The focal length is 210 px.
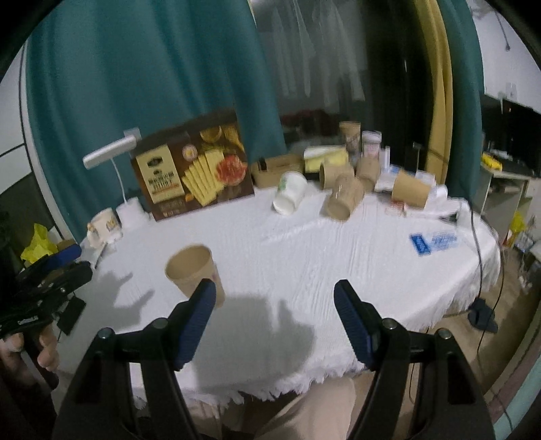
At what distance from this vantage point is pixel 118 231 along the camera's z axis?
583mm

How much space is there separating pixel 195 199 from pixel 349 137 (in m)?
0.54

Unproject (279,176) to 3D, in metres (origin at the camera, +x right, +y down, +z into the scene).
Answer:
(0.017, -0.153, 0.623)

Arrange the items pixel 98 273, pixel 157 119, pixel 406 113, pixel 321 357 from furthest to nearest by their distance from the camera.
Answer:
pixel 406 113, pixel 157 119, pixel 98 273, pixel 321 357

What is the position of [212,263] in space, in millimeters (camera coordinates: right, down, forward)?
(-84, 51, 271)

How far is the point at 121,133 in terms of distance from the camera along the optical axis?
0.51m

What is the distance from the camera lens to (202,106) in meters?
0.58

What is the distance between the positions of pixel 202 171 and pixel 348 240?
17.08 inches

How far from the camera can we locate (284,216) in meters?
0.49

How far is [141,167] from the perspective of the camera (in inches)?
20.13

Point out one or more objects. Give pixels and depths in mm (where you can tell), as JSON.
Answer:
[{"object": "cup", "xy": [192, 272]}, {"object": "blue card", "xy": [421, 244], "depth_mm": 321}]

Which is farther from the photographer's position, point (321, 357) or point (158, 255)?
point (158, 255)

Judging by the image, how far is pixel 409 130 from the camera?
0.81 m

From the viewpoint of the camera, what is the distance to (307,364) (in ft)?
0.70

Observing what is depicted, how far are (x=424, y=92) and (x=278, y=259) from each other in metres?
1.06

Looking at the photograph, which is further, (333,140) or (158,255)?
(333,140)

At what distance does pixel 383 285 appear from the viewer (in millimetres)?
280

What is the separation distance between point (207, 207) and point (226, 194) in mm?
77
